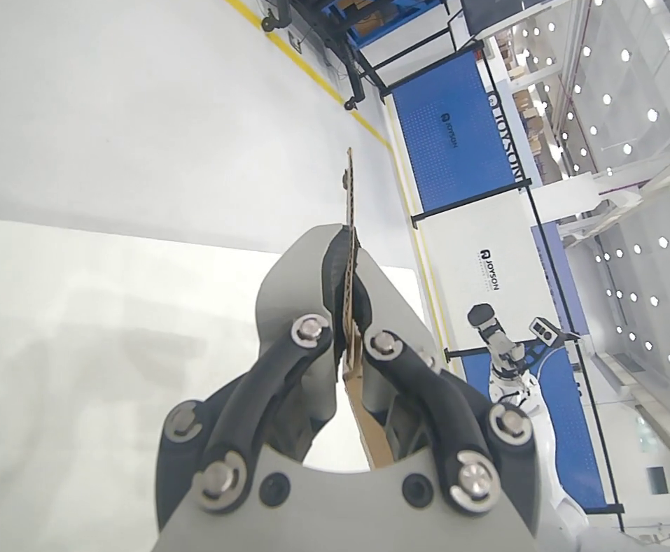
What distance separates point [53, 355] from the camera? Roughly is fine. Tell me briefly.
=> Maybe 22 cm.
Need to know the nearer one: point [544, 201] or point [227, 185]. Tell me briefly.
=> It's point [227, 185].
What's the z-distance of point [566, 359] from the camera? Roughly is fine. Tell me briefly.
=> Maybe 275 cm.
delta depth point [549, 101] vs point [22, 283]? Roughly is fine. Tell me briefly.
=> The gap is 450 cm.
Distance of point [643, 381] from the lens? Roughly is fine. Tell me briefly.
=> Looks like 534 cm.
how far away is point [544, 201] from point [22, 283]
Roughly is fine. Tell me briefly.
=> About 513 cm apart.
